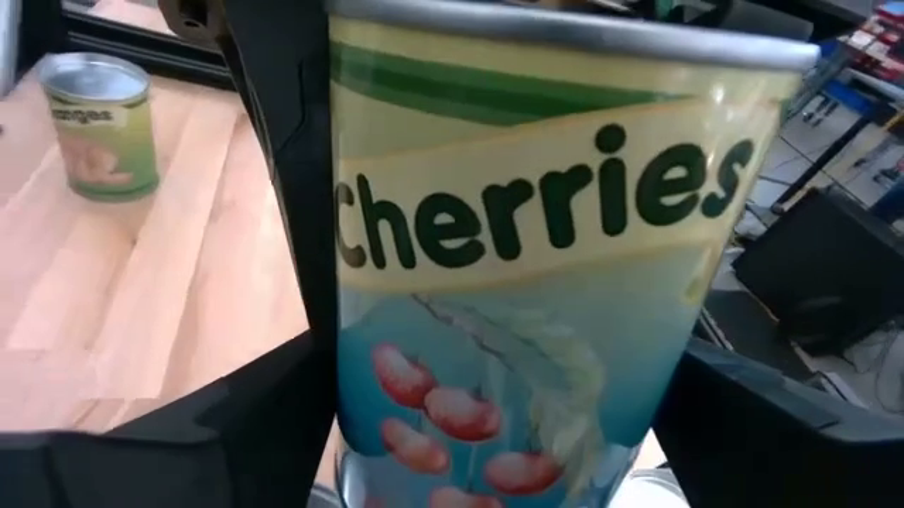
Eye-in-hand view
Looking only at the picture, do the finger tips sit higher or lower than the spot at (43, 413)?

higher

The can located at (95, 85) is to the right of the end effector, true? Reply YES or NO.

NO

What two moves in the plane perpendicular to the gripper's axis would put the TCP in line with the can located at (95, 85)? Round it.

28 cm left, 6 cm up

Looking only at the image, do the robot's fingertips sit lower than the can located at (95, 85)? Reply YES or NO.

YES

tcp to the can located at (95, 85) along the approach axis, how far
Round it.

27 cm

